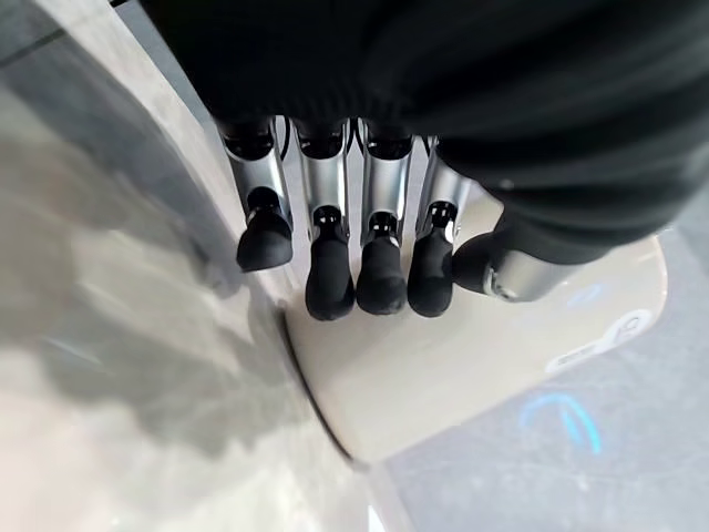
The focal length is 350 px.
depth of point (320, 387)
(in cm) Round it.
18
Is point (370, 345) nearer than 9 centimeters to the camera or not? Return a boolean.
False
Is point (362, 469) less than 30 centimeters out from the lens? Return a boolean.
True
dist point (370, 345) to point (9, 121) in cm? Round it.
15
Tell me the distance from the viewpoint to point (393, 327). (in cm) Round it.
17
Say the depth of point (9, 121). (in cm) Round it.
9
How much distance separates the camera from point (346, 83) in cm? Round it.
6
